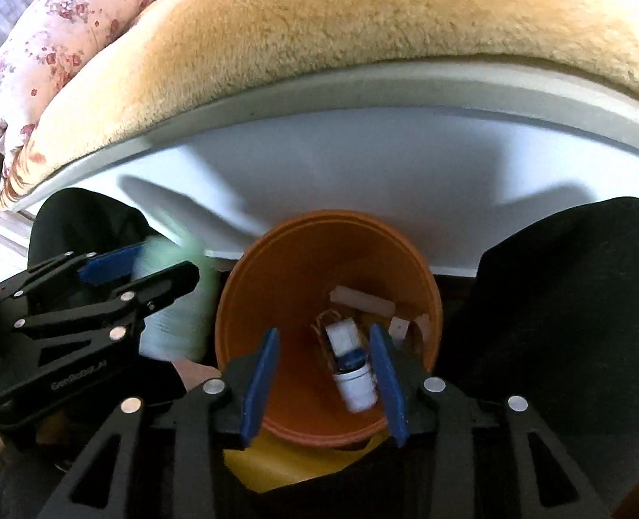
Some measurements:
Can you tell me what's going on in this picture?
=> Black gripper jaws with blue pads reach toward a round orange container holding a small white-and-blue bottle and a few pale pieces, with a fluffy tan fabric and a pink floral fabric at the top.
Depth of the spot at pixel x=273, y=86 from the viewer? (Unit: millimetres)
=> 123 millimeters
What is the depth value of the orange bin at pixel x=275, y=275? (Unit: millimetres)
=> 343 millimeters
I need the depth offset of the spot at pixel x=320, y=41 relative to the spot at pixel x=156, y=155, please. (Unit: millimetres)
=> -137 millimeters
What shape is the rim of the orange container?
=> Its rim is round.
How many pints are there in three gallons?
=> There are 24 pints in three gallons.
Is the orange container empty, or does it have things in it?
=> It has a few small items in it, with plenty of room left.
